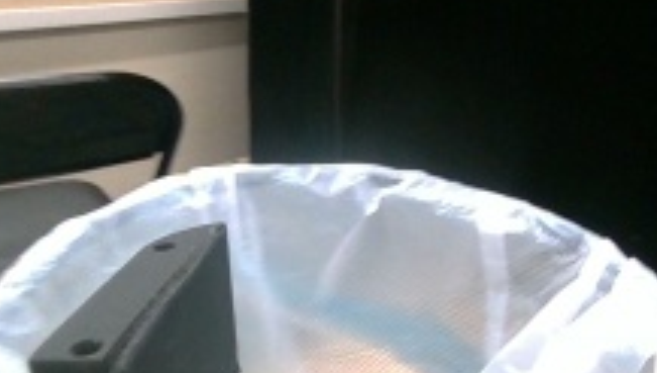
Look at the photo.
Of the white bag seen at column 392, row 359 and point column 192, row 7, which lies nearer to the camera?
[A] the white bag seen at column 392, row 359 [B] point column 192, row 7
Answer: [A]
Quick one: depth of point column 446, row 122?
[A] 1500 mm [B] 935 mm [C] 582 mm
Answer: [A]
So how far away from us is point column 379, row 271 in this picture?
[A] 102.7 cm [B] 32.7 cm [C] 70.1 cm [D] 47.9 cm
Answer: [B]
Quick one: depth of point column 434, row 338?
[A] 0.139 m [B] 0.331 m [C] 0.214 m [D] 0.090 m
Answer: [B]
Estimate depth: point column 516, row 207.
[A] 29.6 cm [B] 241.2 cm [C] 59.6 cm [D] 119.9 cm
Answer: [A]
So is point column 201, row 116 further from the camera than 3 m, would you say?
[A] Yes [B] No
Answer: [B]
